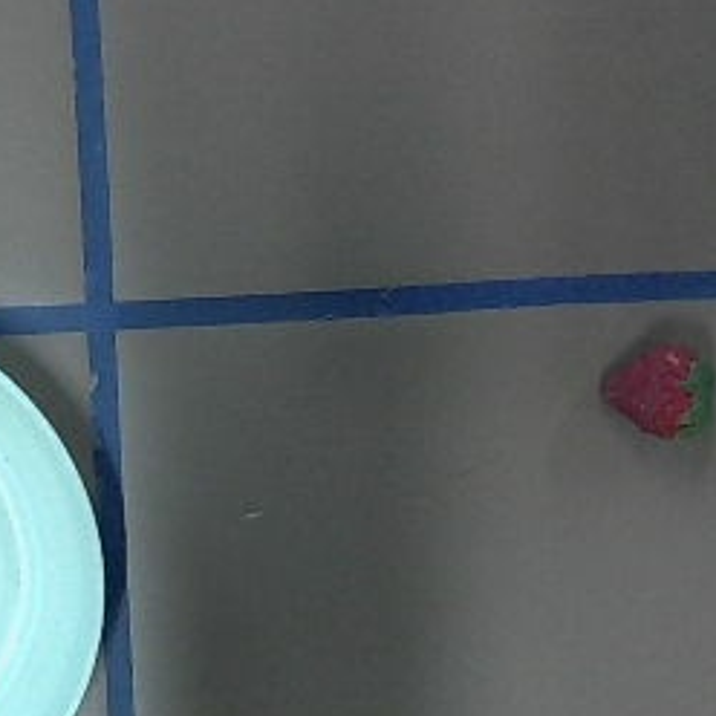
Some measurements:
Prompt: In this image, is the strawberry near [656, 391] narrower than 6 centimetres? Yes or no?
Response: Yes

